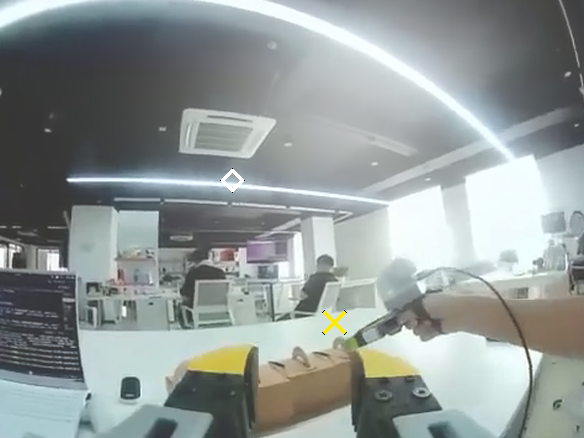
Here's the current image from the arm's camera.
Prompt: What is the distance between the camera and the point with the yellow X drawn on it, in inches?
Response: About 46.1 in.

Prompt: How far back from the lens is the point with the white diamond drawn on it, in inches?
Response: Depth: 163.6 in.

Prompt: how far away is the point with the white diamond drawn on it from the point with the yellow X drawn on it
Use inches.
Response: About 133.8 in.

